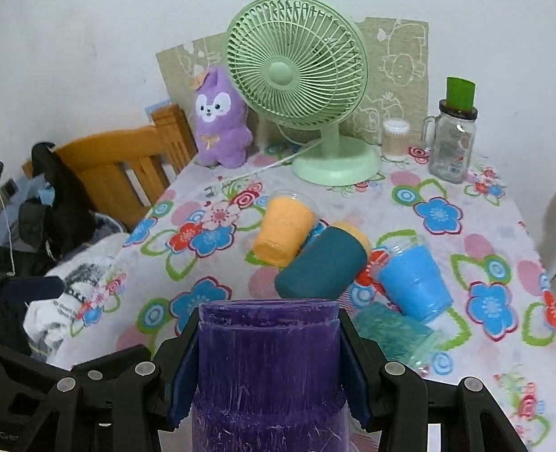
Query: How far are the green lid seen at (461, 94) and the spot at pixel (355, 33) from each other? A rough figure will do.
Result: 211 millimeters
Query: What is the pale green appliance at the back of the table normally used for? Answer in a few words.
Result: Blowing air to cool people
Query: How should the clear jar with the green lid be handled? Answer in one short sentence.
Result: Grip it gently around the body and keep it upright so it doesn't fall and break.
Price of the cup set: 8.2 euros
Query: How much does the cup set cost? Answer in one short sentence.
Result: The cup set costs 8.2 euros.
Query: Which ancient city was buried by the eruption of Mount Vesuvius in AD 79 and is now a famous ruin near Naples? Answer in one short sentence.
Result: The city was Pompeii.
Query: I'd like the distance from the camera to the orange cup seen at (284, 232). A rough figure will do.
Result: 338 millimeters
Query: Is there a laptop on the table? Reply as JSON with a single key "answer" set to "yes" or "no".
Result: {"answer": "no"}
